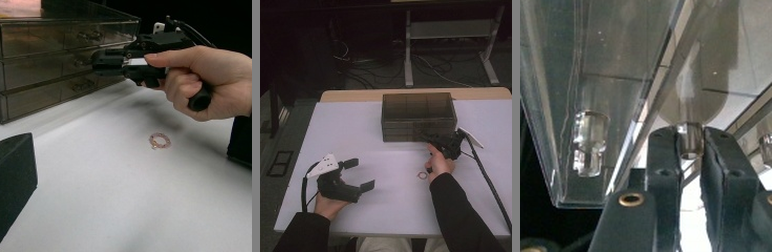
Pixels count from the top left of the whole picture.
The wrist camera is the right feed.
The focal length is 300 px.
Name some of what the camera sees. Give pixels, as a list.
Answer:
- clear round knob (687,135)

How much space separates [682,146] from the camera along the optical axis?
0.293ft

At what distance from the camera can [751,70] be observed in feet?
0.243

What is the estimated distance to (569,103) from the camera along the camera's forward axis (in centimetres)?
9.1

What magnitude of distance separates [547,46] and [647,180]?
0.125 ft

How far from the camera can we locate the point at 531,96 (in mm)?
86

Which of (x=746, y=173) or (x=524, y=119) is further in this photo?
(x=524, y=119)

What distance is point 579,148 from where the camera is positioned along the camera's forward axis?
9.6 centimetres

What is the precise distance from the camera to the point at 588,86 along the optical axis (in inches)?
3.30

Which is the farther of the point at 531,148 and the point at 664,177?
the point at 531,148

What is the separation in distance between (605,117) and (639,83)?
0.045 ft

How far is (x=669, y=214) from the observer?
74 mm

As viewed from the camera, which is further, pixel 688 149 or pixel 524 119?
pixel 524 119

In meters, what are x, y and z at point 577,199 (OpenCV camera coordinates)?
(-0.045, 0.049, 0.200)

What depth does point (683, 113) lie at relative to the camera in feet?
0.273

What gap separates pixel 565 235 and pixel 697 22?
3.765 ft

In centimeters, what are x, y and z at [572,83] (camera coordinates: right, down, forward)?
(-2.0, -1.1, 8.1)

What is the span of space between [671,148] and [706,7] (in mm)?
43
